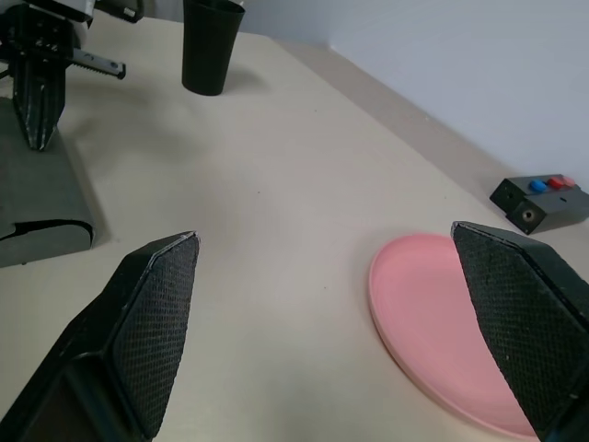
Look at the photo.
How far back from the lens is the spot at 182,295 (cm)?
8.8

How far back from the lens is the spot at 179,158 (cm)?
38.4

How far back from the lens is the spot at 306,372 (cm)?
24.4

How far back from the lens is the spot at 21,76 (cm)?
27.9

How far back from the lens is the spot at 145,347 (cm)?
6.7

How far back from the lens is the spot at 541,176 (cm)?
57.1

